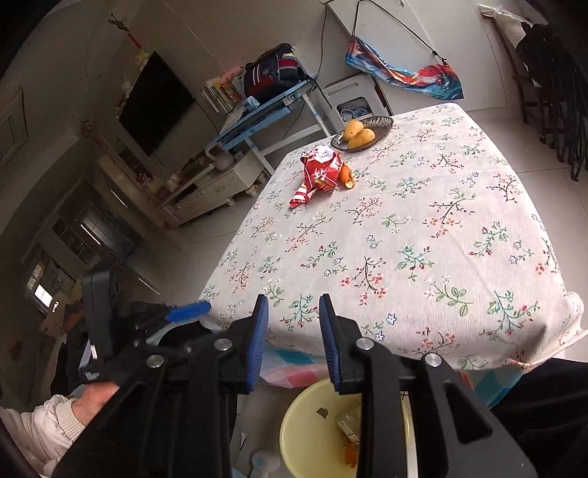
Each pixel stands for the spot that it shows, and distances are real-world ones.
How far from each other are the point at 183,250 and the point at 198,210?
0.45 metres

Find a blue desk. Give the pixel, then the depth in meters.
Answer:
(265,110), 1.098 meters

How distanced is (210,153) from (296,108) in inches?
29.93

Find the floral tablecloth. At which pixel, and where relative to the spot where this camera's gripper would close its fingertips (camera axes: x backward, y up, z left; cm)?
(404, 239), offset (-9.3, 4.4, -11.8)

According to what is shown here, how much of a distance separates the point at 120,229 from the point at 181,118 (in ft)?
11.50

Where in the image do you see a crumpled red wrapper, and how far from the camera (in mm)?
[320,175], 373 mm

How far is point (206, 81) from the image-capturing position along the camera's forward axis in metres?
1.40

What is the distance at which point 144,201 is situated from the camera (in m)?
3.34

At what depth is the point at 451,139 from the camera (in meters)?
0.28

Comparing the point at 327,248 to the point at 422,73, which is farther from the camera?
the point at 422,73

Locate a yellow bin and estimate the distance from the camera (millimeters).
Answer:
[301,434], 317 millimeters

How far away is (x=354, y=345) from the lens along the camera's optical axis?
7.8 cm

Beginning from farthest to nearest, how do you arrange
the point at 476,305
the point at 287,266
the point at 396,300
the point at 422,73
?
the point at 422,73, the point at 287,266, the point at 396,300, the point at 476,305

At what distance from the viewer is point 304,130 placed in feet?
4.68

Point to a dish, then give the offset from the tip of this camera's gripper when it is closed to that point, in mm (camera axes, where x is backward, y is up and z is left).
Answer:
(382, 123), offset (-303, 317, -202)

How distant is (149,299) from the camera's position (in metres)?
1.99

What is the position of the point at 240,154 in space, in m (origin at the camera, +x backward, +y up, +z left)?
(-1.731, 0.764, 0.442)

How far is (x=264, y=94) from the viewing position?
1.02 metres

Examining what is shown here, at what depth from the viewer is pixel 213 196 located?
1.96 m

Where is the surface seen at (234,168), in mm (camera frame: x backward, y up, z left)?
(-1631, 599, 459)

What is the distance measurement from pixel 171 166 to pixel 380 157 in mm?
2696

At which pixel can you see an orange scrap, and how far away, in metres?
(347, 177), 0.353 metres

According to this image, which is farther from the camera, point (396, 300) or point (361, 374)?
point (396, 300)
